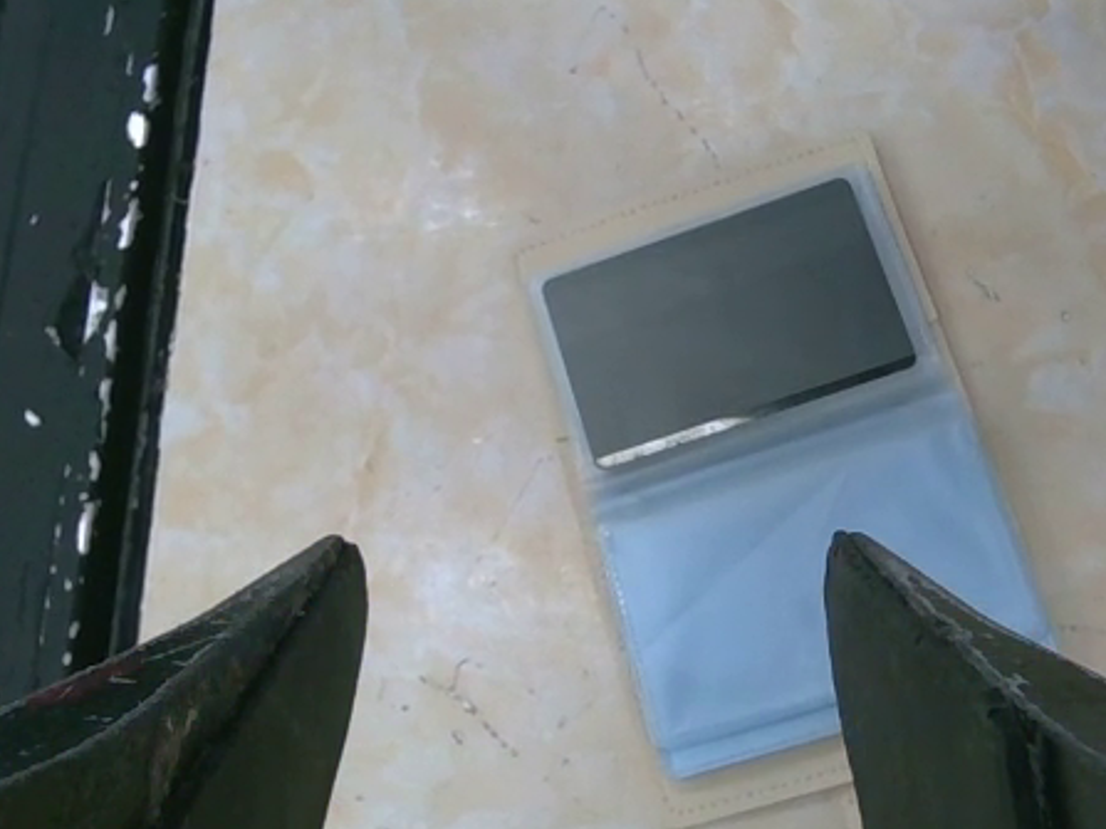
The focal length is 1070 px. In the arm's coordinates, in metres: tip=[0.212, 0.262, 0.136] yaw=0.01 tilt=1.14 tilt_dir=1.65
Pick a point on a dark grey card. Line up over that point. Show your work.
Dark grey card: at (733, 320)
Going straight down, the gripper lands at: (666, 628)
Error right in the picture ≈ 0.018 m
Error up in the picture ≈ 0.078 m
Picture right, in the arm's axes = (cos(yaw), sin(yaw)) = (cos(0.01), sin(0.01)) = (1.000, 0.010)
Picture up, in the arm's axes = (-sin(yaw), cos(yaw)) = (-0.010, 1.000)
Move = error right * picture right + error up * picture up = 0.018 * (1.000, 0.010) + 0.078 * (-0.010, 1.000) = (0.017, 0.078) m
New position = tip + move = (0.212, 0.262) + (0.017, 0.078) = (0.229, 0.340) m
Length of the move = sqrt(0.017^2 + 0.078^2) = 0.080 m
Lined up before the move (within 0.02 m)? 0.080 >= 0.02, so no
